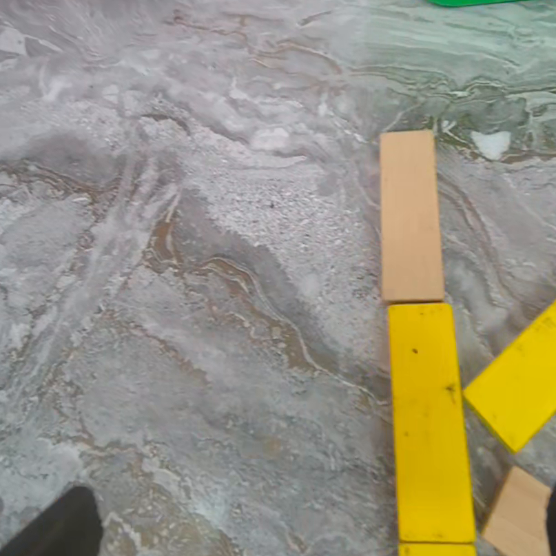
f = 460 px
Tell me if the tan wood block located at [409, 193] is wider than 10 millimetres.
yep
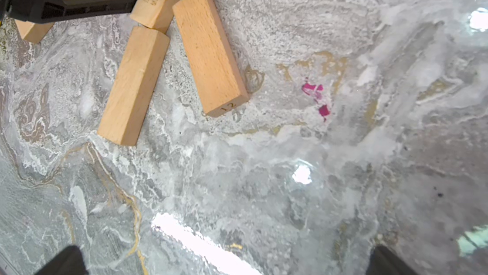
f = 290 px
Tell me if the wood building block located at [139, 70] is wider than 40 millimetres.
nope
